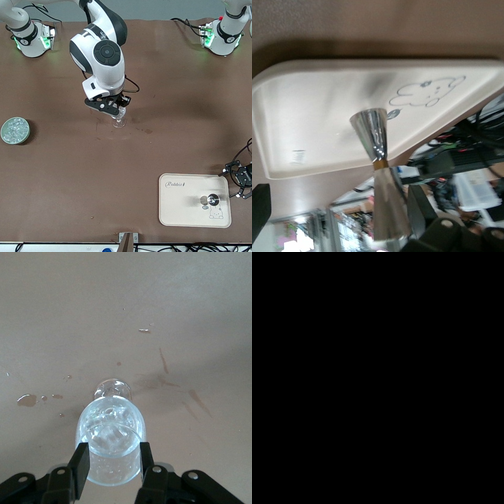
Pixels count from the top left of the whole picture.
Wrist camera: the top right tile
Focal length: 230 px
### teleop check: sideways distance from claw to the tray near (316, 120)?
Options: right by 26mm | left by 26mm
left by 26mm

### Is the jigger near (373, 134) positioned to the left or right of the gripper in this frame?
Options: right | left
right

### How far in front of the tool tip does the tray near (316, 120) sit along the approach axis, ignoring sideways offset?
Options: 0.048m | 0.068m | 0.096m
0.068m

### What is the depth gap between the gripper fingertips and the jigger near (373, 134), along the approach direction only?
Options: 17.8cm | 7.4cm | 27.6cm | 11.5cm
7.4cm

